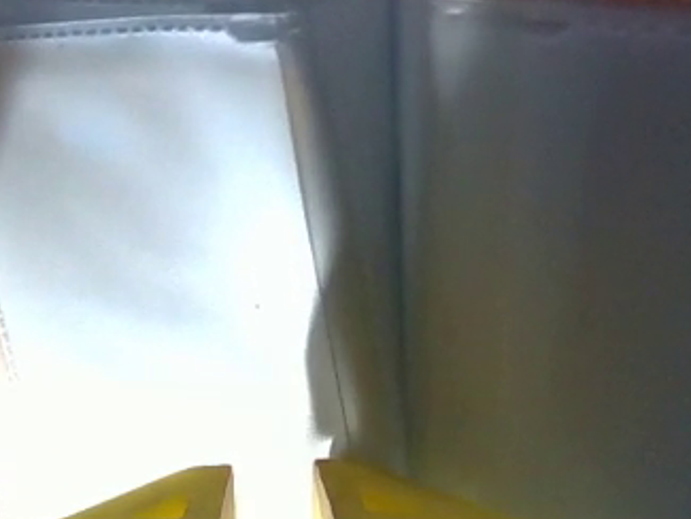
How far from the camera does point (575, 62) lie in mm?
67

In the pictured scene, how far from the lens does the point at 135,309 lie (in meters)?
0.10

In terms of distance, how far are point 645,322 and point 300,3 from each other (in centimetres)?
4.0

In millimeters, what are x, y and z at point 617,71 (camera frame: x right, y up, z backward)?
(21, 15, -66)

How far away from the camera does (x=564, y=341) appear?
78mm

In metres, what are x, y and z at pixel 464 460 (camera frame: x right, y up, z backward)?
(0.012, -0.021, -0.090)

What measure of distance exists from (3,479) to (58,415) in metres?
0.03

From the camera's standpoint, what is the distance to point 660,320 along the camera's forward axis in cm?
7.3

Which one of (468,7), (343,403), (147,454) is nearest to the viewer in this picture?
(468,7)

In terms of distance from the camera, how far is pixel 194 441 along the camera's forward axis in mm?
105

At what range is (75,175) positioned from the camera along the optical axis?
9.2cm

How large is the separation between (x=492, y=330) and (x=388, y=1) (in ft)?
0.11

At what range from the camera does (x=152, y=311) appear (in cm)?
9.7

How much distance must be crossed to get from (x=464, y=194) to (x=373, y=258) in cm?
1.2

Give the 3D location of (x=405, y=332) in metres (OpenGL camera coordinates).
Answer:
(0.006, -0.007, -0.086)

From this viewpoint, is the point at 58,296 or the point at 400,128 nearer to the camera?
the point at 400,128

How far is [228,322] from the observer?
0.303 feet

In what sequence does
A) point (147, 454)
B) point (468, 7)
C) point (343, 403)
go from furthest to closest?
point (147, 454)
point (343, 403)
point (468, 7)

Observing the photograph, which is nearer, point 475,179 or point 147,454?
point 475,179

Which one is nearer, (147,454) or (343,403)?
(343,403)

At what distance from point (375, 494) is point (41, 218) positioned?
5.1cm

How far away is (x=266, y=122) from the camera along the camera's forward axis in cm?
7.8
